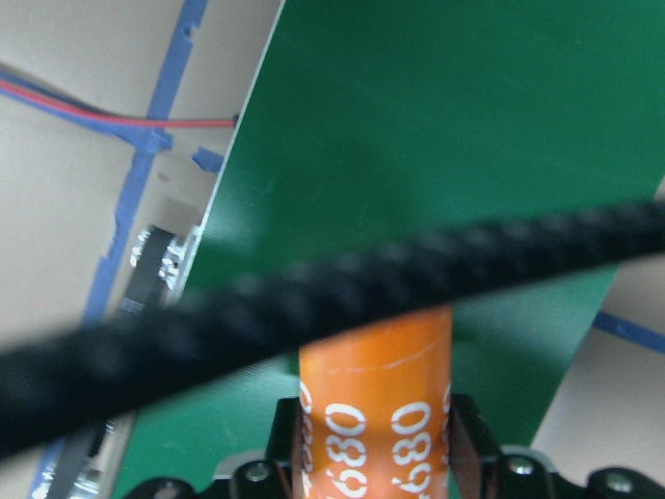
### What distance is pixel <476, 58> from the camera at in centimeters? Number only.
16.6

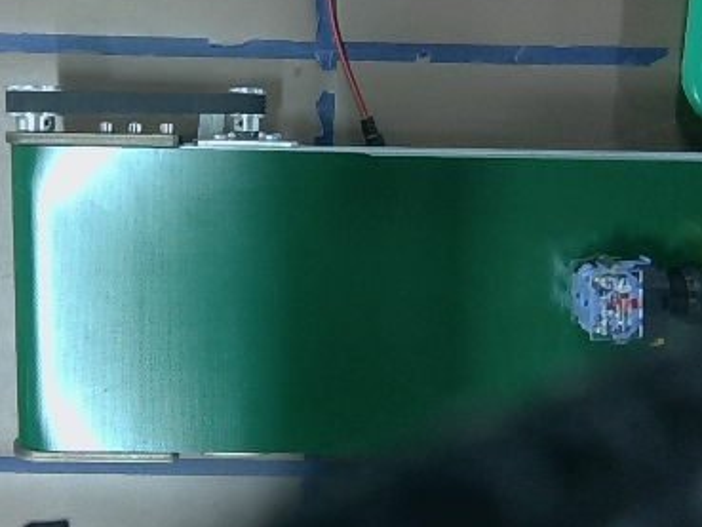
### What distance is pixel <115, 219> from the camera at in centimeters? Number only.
40.5

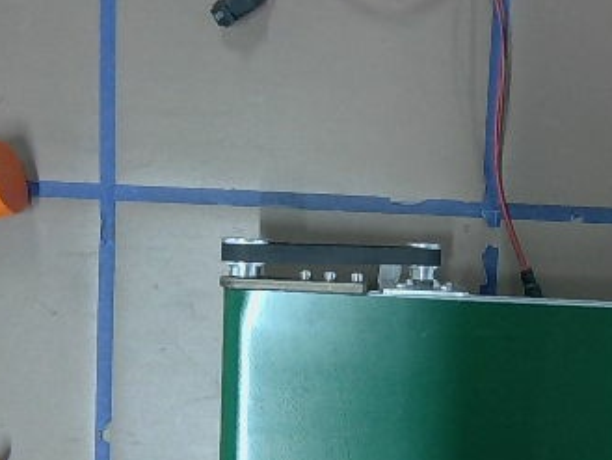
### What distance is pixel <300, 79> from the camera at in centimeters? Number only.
53.8

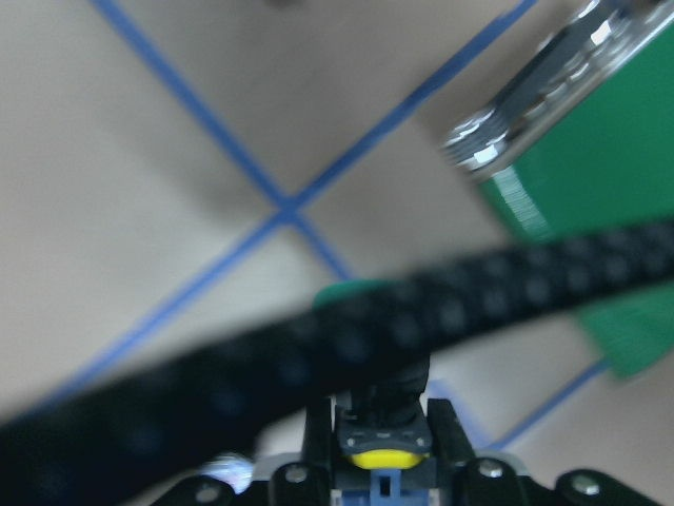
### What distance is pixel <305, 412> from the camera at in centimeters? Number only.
14.6

